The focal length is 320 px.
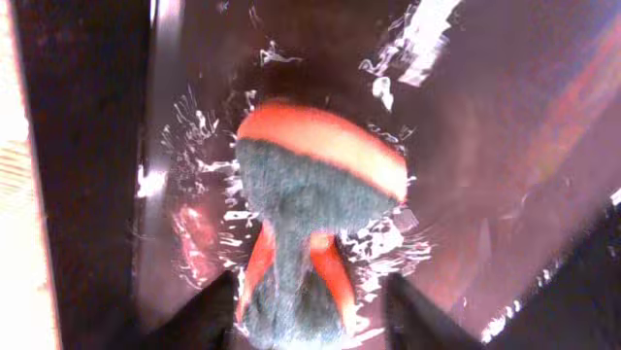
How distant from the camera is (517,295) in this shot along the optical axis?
0.443 ft

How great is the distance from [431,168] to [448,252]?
0.129ft

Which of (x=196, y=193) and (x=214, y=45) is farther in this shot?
(x=196, y=193)

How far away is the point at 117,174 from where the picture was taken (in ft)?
0.38

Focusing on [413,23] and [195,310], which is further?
[413,23]

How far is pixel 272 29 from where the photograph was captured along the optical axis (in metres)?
0.10

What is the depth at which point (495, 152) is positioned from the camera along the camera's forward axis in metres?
0.11

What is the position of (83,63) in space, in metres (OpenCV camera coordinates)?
(-0.063, -0.031, 0.086)

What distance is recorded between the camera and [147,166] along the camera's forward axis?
12.4 cm

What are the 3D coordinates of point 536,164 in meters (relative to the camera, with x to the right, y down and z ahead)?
(0.079, -0.004, 0.109)

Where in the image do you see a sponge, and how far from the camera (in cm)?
(310,185), 8.8 cm

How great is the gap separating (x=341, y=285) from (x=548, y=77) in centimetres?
9.6

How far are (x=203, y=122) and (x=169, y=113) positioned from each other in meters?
0.01

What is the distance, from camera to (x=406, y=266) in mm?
134

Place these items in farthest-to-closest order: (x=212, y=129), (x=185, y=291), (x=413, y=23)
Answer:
(x=185, y=291)
(x=212, y=129)
(x=413, y=23)

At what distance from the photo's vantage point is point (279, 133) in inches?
3.36

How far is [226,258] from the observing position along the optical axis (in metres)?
0.14

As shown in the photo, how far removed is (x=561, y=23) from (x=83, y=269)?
0.581 ft
